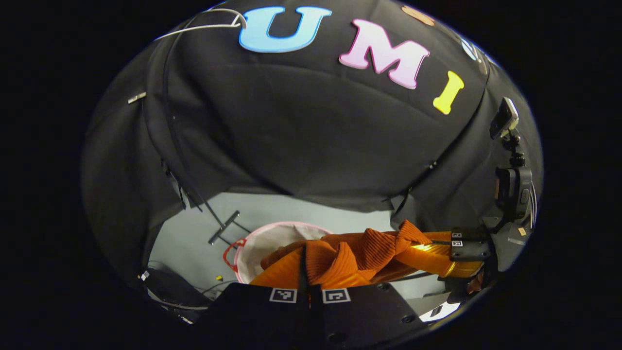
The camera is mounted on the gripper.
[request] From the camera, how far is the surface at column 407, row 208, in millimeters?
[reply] approximately 1063 mm
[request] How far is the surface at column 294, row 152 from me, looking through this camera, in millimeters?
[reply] approximately 749 mm
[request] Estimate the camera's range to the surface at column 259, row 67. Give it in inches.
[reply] approximately 16.3 in
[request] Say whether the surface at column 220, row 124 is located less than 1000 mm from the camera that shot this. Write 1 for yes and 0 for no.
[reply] 1
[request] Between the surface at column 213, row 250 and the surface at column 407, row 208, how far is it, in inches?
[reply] approximately 55.4 in
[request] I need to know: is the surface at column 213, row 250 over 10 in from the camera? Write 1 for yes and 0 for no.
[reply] 1
